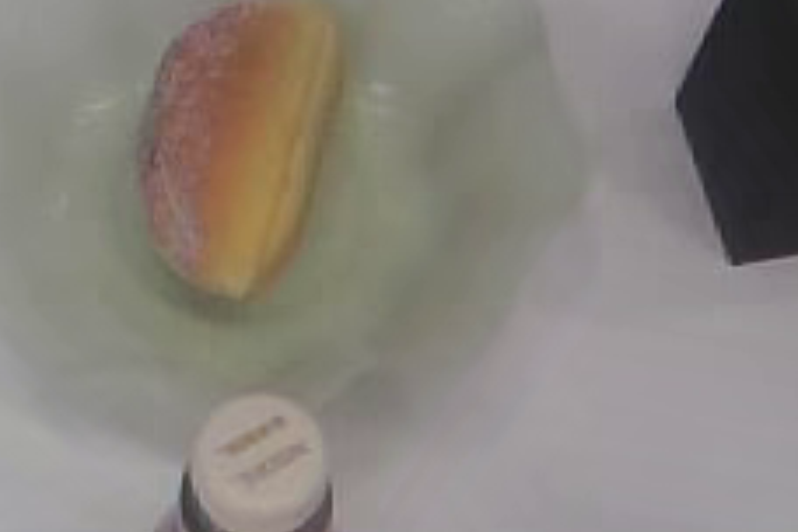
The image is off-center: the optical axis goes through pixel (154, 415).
[request] Taking the camera as the origin, where is the bread? Express it as x, y, z in inches along x right, y down, z forward.
[reply] (1.2, -4.3, 22.1)
